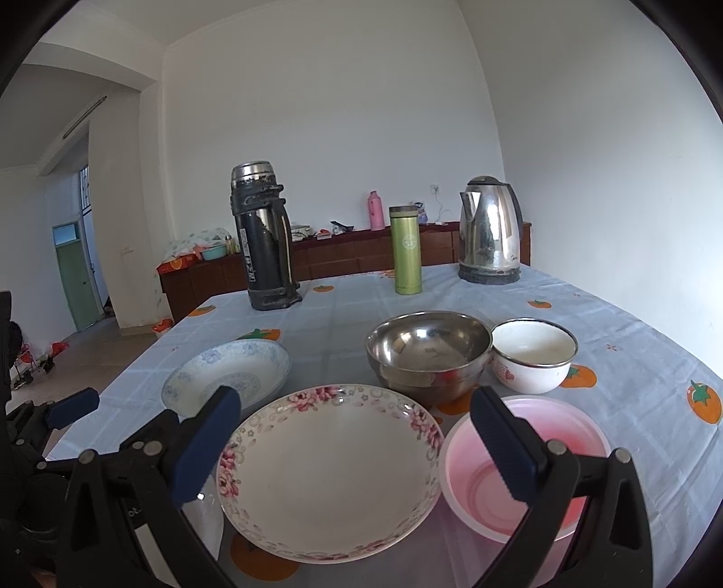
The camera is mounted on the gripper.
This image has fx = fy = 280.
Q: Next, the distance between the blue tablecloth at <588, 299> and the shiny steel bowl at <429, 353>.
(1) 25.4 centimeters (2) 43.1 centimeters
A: 2
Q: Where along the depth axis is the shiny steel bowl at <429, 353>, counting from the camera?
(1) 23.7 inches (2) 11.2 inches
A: 2
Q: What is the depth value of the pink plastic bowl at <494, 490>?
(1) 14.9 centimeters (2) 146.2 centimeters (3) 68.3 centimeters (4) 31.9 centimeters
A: 1
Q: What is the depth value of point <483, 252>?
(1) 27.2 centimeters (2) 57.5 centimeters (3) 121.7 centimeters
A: 2
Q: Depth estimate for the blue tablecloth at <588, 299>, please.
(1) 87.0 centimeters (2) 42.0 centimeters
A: 2
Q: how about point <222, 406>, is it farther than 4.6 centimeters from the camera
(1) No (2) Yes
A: 2
